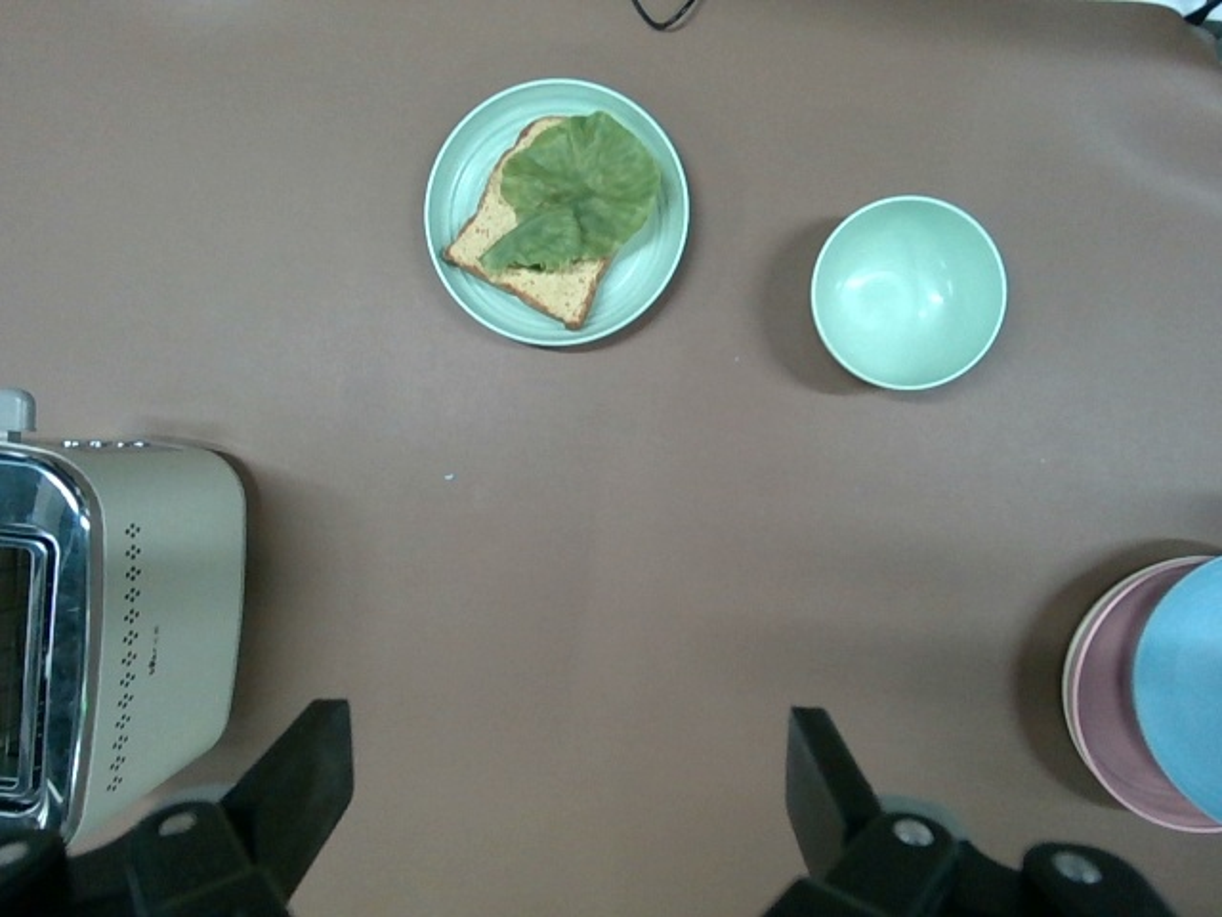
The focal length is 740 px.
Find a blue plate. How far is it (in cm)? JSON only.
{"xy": [642, 268], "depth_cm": 56.6}
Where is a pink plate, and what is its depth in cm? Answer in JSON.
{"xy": [1096, 686], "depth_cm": 52.4}
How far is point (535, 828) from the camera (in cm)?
58.7
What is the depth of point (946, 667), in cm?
56.8
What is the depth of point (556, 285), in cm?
55.5
